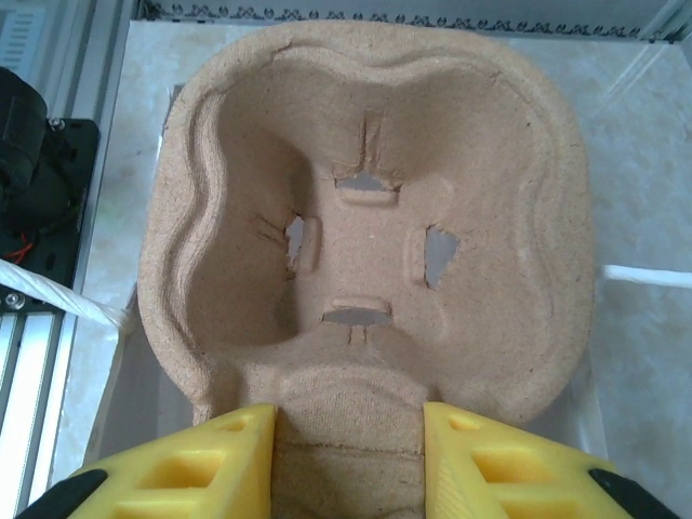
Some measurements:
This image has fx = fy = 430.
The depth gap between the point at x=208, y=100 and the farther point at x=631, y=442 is 26 cm.
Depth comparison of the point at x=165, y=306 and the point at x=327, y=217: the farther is the point at x=327, y=217.
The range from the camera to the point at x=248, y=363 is 10 cm.
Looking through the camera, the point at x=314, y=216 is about 14 cm away.
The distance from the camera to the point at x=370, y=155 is 13 cm.
